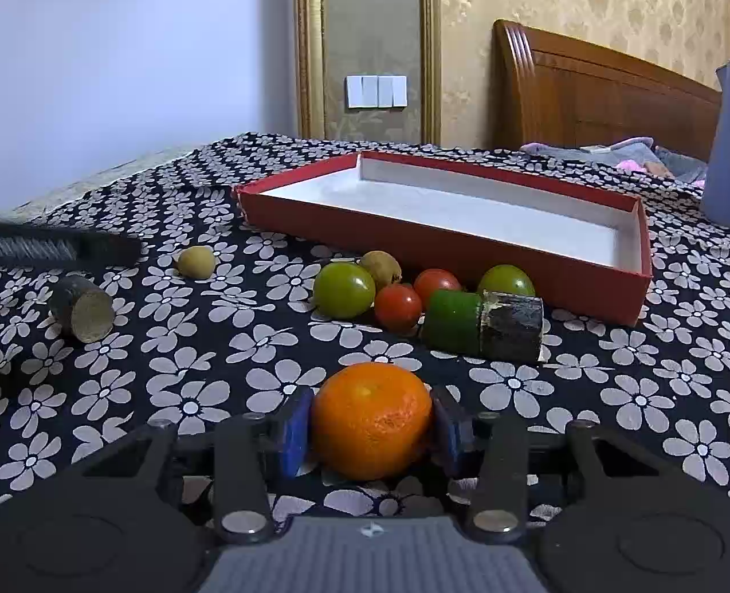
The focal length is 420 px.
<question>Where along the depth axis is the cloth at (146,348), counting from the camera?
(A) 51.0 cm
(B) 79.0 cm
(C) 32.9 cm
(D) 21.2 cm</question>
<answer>D</answer>
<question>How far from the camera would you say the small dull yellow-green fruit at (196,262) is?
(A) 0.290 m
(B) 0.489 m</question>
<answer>A</answer>
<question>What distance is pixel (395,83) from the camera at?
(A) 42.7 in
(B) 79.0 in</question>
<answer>A</answer>
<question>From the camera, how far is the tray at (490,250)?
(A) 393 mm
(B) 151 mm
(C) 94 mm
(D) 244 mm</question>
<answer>D</answer>
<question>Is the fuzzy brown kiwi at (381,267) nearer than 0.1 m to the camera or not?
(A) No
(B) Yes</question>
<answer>A</answer>
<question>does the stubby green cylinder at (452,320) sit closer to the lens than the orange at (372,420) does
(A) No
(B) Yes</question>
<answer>A</answer>
